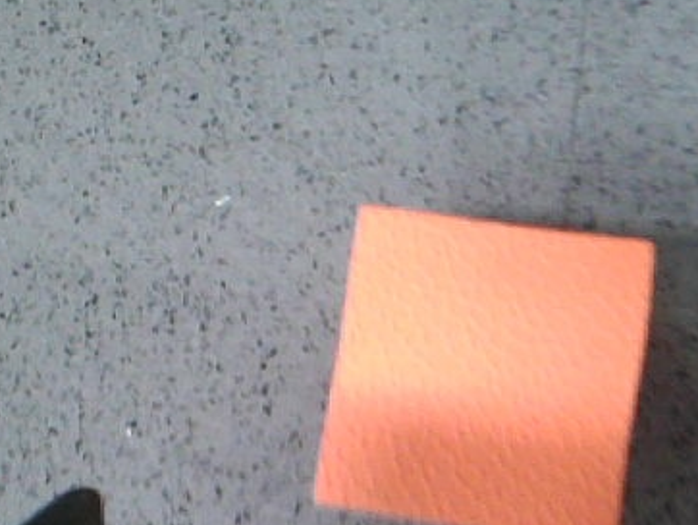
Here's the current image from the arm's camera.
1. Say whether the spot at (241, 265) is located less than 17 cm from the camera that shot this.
no
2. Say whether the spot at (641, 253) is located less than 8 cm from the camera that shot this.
no
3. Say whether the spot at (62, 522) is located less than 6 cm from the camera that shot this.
no
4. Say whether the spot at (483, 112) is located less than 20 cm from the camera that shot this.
no
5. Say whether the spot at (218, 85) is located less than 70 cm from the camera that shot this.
yes
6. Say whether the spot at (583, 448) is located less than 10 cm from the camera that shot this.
no
